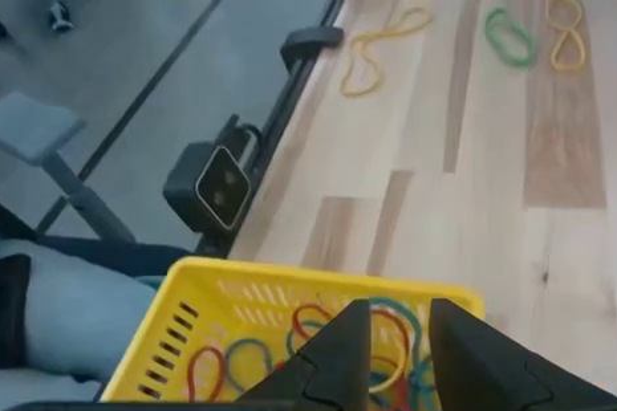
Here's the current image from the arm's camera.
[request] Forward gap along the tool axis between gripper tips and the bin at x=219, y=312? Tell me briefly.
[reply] About 0.110 metres.
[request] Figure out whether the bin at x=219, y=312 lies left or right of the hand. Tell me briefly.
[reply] The answer is left.
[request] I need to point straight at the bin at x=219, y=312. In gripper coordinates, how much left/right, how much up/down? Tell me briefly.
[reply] Move 0.087 metres left and 0.063 metres down.
